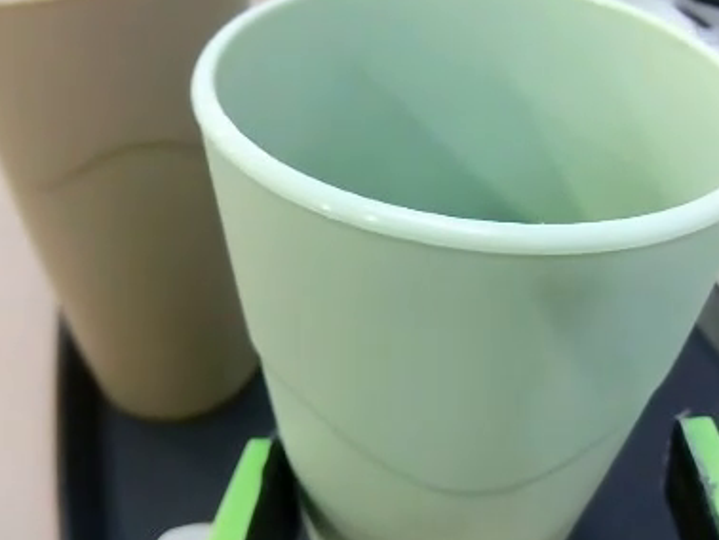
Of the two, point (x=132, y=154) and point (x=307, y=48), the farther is point (x=132, y=154).
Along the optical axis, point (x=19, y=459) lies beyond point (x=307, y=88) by 0.113 metres.
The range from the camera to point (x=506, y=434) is 0.083 metres.
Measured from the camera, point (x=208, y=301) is 0.207 metres away.
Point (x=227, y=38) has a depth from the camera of 0.092 metres.
